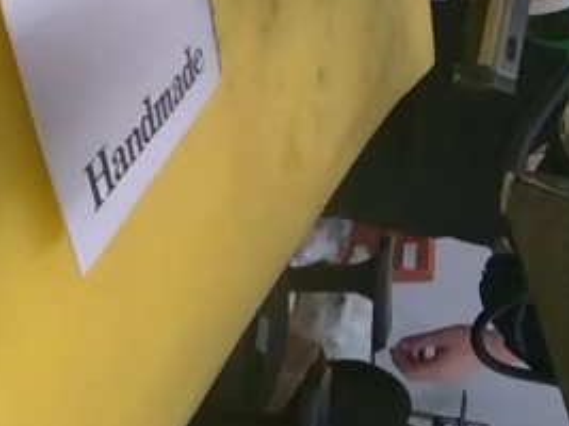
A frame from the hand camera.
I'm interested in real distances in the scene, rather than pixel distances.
Can you estimate how far pixel x=39, y=5 is from pixel x=13, y=295? Round it. -> 4 cm
Distance to pixel x=310, y=62 exceeds distance to pixel x=13, y=295 by how much? Round it. -> 14 cm
Give the depth of pixel x=256, y=56 relative to the camera. Round it. -> 21 cm
Pixel x=5, y=197: less than 23 cm from camera? Write 1 for yes and 0 for no. -> 1
which is deeper pixel x=60, y=145 or pixel x=226, y=71 -> Pixel x=226, y=71
Measure how far pixel x=256, y=56 and pixel x=60, y=145 are from each other. Round it. -> 10 cm
